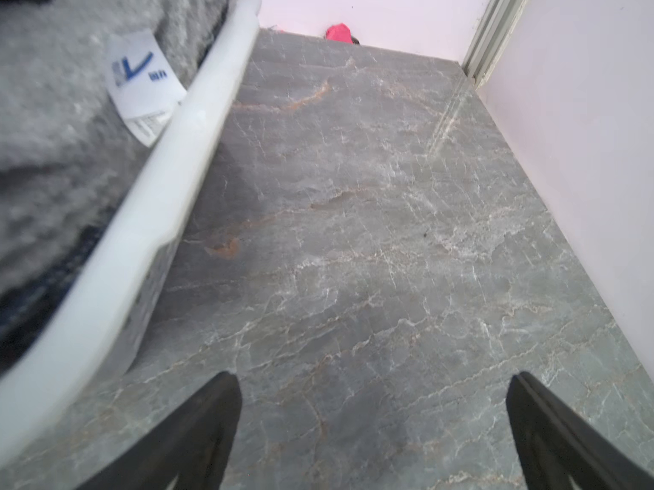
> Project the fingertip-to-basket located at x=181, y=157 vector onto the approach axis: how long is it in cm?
~4.1cm
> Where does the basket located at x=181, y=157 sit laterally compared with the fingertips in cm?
Left 6.9cm
